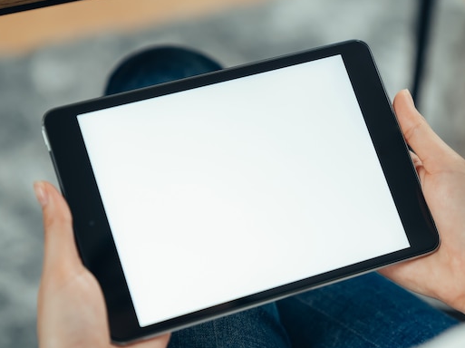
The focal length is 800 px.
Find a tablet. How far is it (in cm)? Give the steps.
Location: (238, 188)
Endpoints: (75, 217), (410, 158)
Size in the image = √((410 − 75)² + (217 − 158)²) = 340 px
True size ≈ 19.8 cm
Distance from the camera = focal length × true size ÷ size in the image = 800 × 19.8 ÷ 340 = 46.6 cm
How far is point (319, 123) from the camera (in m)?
0.483
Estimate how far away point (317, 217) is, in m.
0.474
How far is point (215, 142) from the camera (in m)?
0.471
